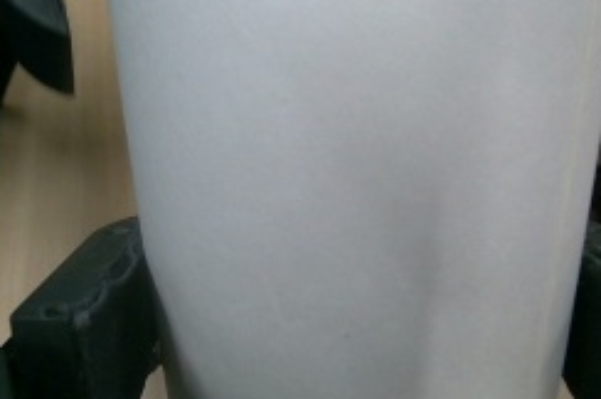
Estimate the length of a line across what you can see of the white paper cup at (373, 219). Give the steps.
Actual size ≈ 5.8 cm
Opposite edges: (141, 219), (584, 219)
Size in pixels = 584 - 141 = 443 px
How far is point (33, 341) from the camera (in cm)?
6.4
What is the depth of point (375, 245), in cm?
5.9
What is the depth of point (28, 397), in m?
0.066
